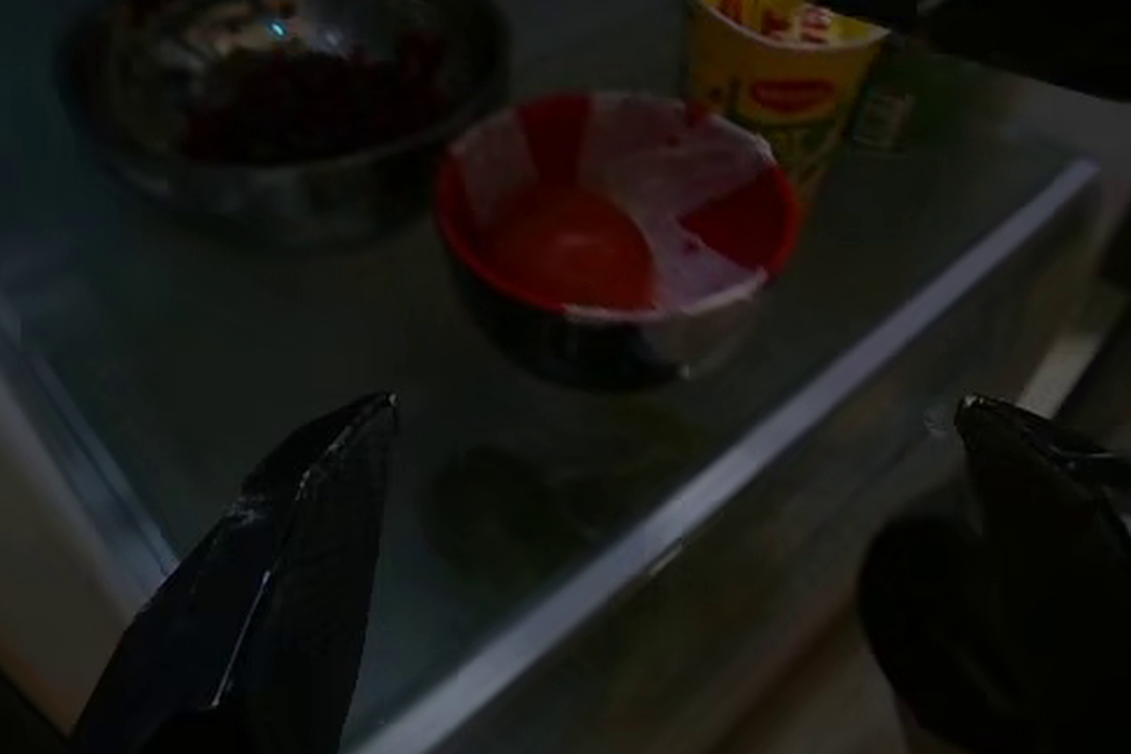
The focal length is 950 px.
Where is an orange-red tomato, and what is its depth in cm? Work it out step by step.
Location: (564, 245)
Opposite edges: (490, 233), (649, 256)
Span in pixels = sqrt((649 - 490)**2 + (256 - 233)**2) = 161 px
Actual span ~ 6.4 cm
Distance from the camera = focal length * actual span / span in pixels = 950 * 6.4 / 161 = 37.8 cm
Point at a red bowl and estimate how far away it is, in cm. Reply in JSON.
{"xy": [696, 180], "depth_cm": 38.8}
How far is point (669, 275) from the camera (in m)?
0.381
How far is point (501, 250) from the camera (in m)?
0.352
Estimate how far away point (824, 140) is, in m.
0.387
